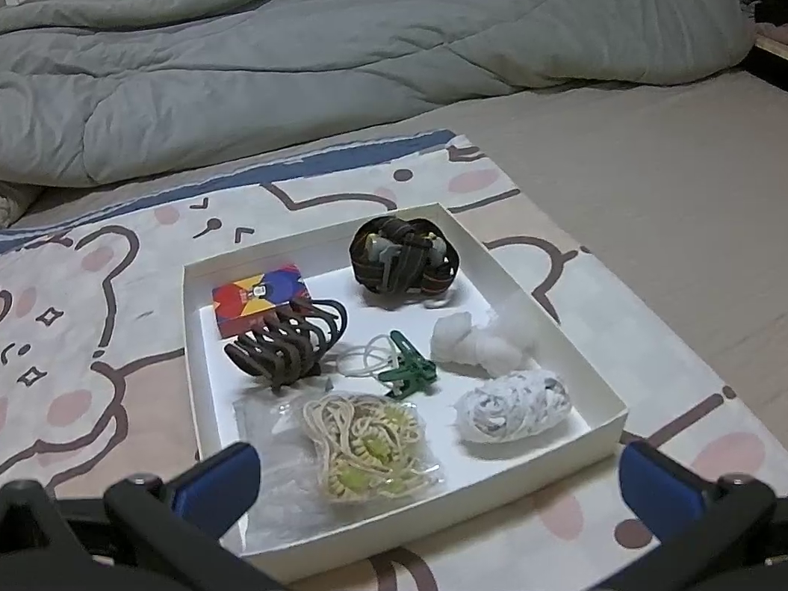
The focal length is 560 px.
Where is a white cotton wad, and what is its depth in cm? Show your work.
Position in the image: (517, 406)
Edges: (458, 425), (565, 390)
Apparent size = √((565 - 458)² + (425 - 390)²) = 113 px
Physical size ≈ 8.1 cm
Distance from the camera = focal length × physical size / apparent size = 560 × 8.1 / 113 = 40.1 cm
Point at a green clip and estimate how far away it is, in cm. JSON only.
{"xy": [417, 372], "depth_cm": 42.5}
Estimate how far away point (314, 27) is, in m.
0.836
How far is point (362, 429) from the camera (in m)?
0.353
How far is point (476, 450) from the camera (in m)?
0.388
